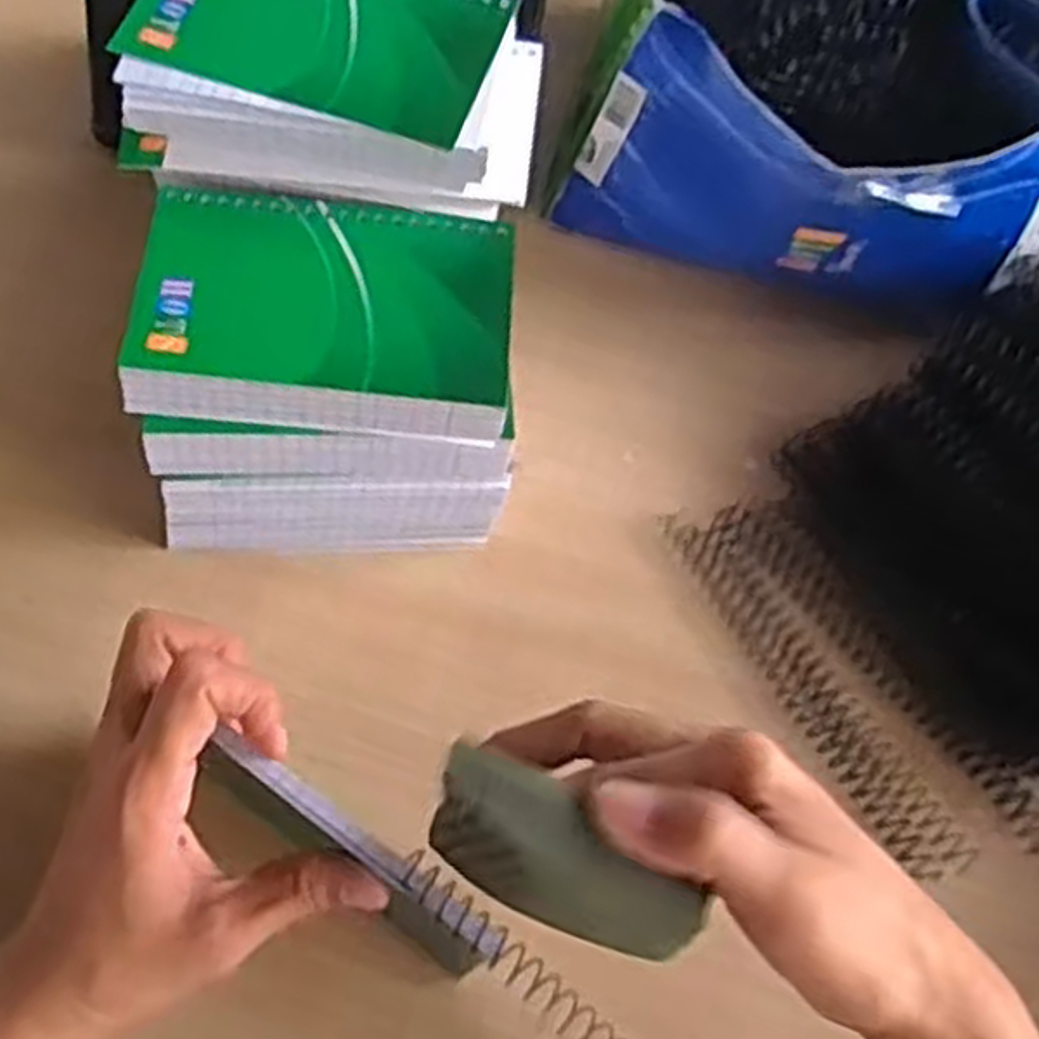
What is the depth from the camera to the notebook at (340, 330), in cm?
41.7
